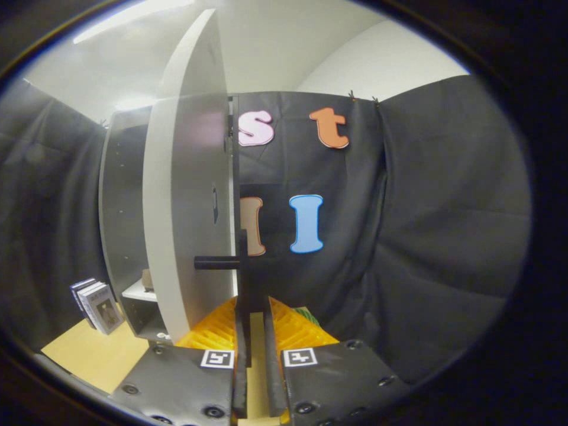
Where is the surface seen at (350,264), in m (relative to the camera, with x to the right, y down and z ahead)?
(0.353, 0.296, 0.935)

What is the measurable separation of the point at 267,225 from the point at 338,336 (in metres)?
0.981

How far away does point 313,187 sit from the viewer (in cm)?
90.0

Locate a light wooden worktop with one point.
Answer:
(92,355)

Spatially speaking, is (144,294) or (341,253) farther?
(341,253)

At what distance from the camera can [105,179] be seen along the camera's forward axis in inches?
13.29

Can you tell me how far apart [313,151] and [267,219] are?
1.435 ft

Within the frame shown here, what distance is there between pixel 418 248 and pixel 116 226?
3.564ft

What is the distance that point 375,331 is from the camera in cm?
80.7

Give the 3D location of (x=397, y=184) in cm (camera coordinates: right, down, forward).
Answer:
(54.7, -15.6, 80.6)

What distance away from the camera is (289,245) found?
0.907 m

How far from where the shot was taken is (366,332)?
0.877 meters

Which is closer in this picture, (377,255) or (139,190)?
(139,190)

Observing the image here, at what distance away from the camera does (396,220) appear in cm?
80.6

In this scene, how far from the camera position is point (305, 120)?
88.2 centimetres

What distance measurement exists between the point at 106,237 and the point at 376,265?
3.733ft

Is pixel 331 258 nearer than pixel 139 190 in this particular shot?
No

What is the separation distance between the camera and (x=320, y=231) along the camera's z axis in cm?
91.5

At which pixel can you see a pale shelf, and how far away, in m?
(139, 291), 0.398 m
